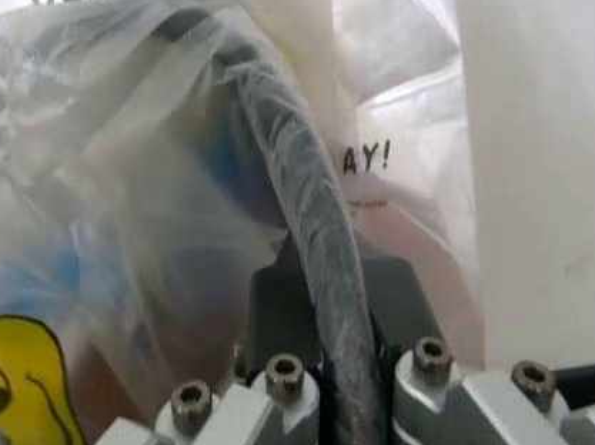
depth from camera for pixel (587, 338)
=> 51.6 centimeters
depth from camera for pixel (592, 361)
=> 52.8 centimeters
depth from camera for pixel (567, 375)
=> 52.9 centimeters
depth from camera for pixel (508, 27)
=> 40.0 centimeters
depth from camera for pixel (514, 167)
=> 44.5 centimeters
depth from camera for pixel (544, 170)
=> 44.6 centimeters
